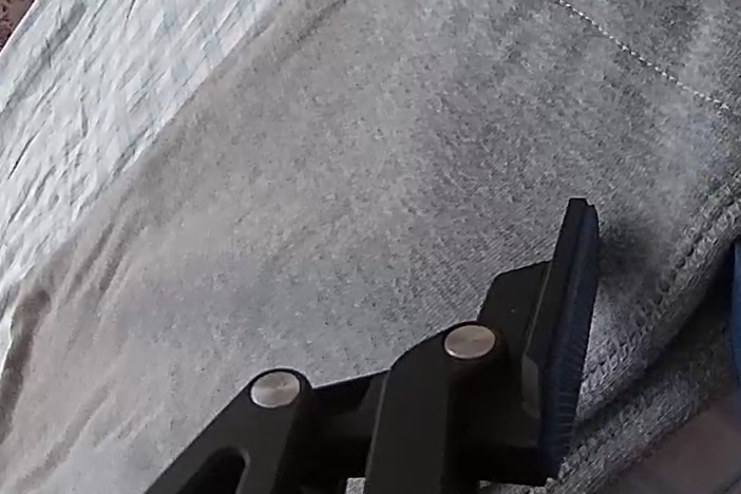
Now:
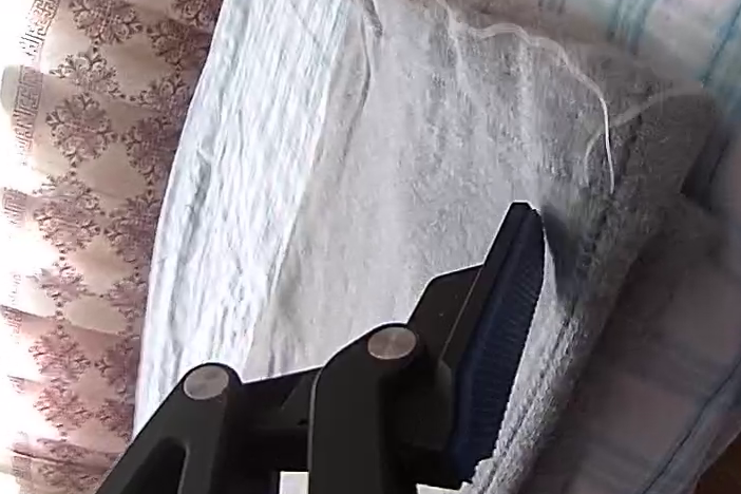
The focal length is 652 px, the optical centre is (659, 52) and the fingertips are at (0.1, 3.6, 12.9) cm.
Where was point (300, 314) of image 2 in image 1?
[165, 190]
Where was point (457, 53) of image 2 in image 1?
out of view
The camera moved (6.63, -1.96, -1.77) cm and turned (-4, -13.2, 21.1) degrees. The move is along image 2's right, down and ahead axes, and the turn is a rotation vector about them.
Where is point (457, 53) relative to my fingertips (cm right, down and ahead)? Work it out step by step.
Match in image 1: out of view, so can't triangulate
Estimated depth ~ 16.1 cm
Right of the camera ~ -5.2 cm
Down from the camera ~ 0.0 cm
From the fingertips = (right, down, depth) - fingertips = (-5.2, 0.0, 16.1) - (0.1, 3.6, 12.9) = (-5.3, -3.6, 3.2) cm
Between the fingers? no
